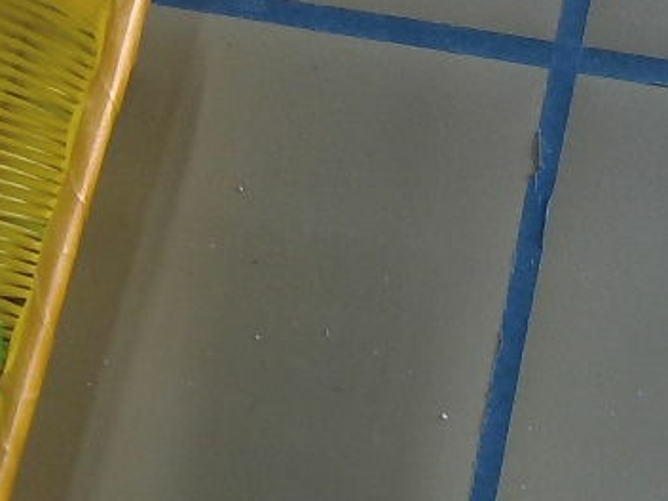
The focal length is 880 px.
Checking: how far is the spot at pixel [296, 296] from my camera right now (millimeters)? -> 340 millimeters
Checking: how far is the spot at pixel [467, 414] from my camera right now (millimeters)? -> 328 millimeters
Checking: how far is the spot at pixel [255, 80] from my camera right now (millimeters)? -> 341 millimeters
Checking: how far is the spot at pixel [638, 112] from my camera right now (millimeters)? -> 313 millimeters
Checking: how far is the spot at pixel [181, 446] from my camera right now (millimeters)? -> 350 millimeters
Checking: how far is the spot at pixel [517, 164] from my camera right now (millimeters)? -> 322 millimeters
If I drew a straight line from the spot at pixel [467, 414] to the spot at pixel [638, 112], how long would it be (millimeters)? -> 129 millimeters
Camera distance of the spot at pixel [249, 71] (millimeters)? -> 341 millimeters
